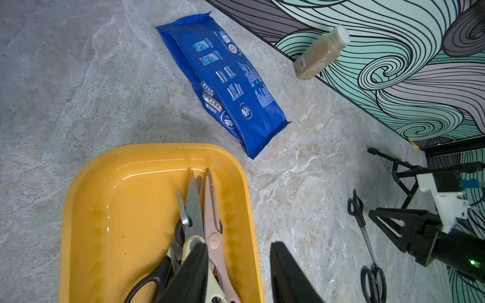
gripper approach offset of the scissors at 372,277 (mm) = 147
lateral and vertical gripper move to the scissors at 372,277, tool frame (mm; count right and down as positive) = [+283, +289]
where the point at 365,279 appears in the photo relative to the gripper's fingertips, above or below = below
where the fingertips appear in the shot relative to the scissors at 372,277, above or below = above
